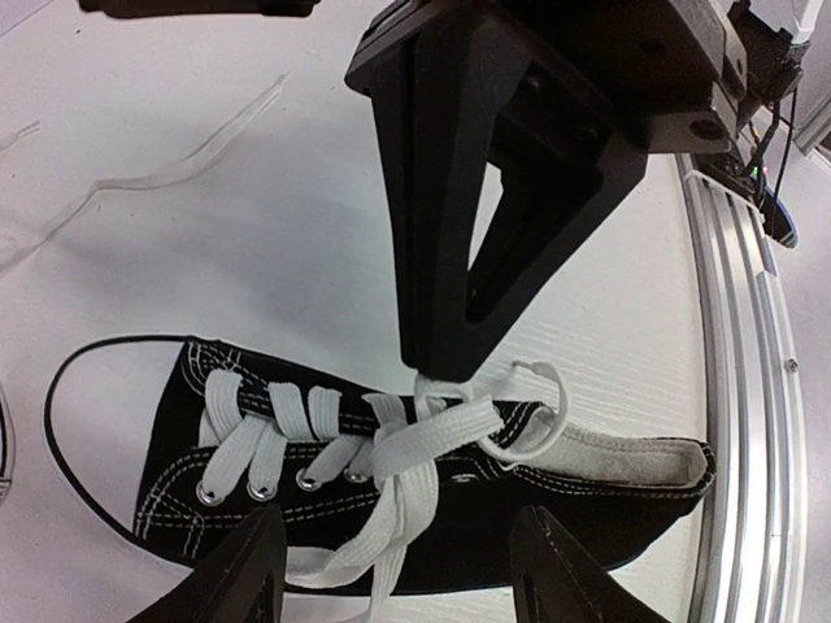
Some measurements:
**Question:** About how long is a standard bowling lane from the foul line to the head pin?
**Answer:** It is about 60 feet, or roughly 18 metres.

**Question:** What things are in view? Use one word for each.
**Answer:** Shoe, laces, gripper, table, rail

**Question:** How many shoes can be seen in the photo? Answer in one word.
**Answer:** One

**Question:** Which direction and how far sideways to align the fingertips with the aluminium rail located at x=747, y=390, in centimetres? A rough figure will do. Answer in a sentence.
**Answer:** Seen from the wrist camera, the aluminium rail located at x=747, y=390 is offset from the fingertips by 22 centimeters to the right.

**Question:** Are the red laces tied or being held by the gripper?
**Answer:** The laces are white, not red, and a loop of them is at the tip of a black gripper finger.

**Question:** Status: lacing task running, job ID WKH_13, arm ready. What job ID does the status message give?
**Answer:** WKH_13

